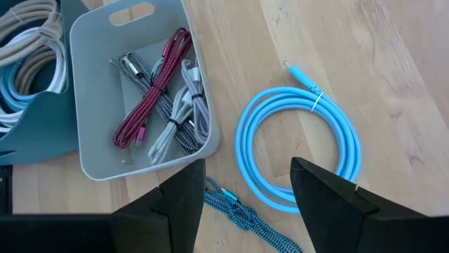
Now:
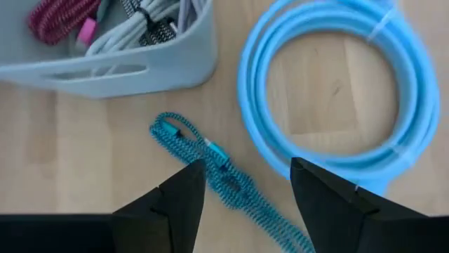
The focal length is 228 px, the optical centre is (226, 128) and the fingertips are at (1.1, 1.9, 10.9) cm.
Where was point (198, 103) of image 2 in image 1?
[213, 167]
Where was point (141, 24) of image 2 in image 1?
[173, 129]
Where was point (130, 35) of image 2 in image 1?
[169, 136]
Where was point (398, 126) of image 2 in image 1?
[338, 165]
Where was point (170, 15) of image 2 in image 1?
[188, 116]
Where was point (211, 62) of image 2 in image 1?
[217, 141]
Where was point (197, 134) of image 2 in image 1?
[216, 186]
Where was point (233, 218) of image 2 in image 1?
[246, 236]
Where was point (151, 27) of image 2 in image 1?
[179, 127]
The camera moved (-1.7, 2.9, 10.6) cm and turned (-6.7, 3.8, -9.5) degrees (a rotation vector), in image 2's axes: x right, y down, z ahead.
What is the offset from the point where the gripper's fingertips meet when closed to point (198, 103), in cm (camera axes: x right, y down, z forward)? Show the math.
In image 1: (213, 167)
Lens distortion: small
Without the rotation = (213, 167) rotated by (6.7, -3.8, 9.5) degrees = (194, 136)
Disparity in y = 136 - 103 = 33 px
Pixels from centre = 136 - 128 = 8 px
Depth = (focal length × move down - pixels from centre × move ahead) / disparity = (228 × 2.9 - 8 × 10.6) / 33 = (661.2 - 84.8) / 33 = 576.4 / 33 = 17.5 cm
Right of the camera = (x - centre x) × depth / focal length = (198 - 226) × 17.5 / 228 = -2.1 cm
Down from the camera = (y - centre y) × depth / focal length = (103 - 128) × 17.5 / 228 = -1.9 cm
From the fingertips = (right, down, depth) - fingertips = (-2.1, -1.9, 17.5) - (1.1, 1.9, 10.9) = (-3.2, -3.8, 6.6) cm
Between the fingers? no
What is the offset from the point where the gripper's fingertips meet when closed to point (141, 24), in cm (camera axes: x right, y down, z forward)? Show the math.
In image 1: (173, 129)
Lens distortion: small
Without the rotation = (173, 129) rotated by (6.7, -3.8, 9.5) degrees = (159, 92)
Disparity in y = 92 - 24 = 68 px
Pixels from centre = 92 - 128 = -36 px
Depth = (focal length × move down - pixels from centre × move ahead) / disparity = (228 × 2.9 - (-36) × 10.6) / 68 = (661.2 - (-381.6)) / 68 = 1042.8 / 68 = 15.3 cm
Right of the camera = (x - centre x) × depth / focal length = (141 - 226) × 15.3 / 228 = -5.7 cm
Down from the camera = (y - centre y) × depth / focal length = (24 - 128) × 15.3 / 228 = -7.0 cm
From the fingertips = (right, down, depth) - fingertips = (-5.7, -7.0, 15.3) - (1.1, 1.9, 10.9) = (-6.8, -8.9, 4.4) cm
Between the fingers? no
